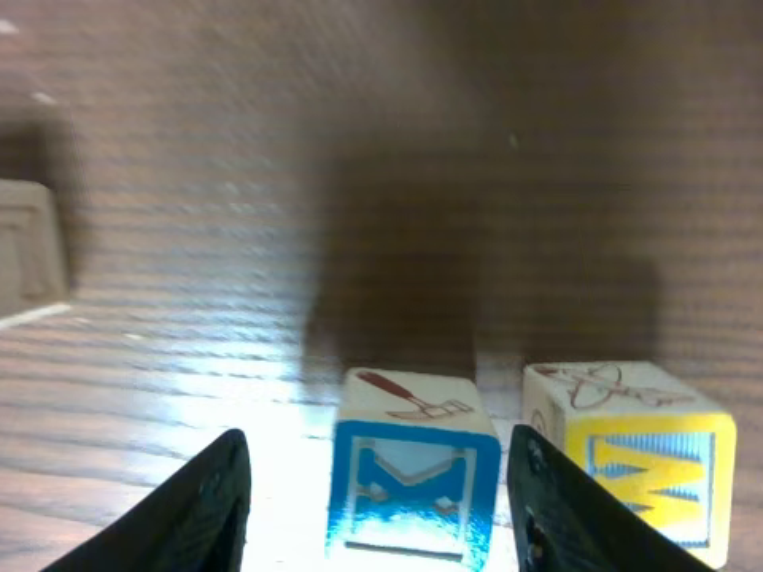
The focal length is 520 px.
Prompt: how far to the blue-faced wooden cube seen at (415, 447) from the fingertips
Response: About 0.010 m.

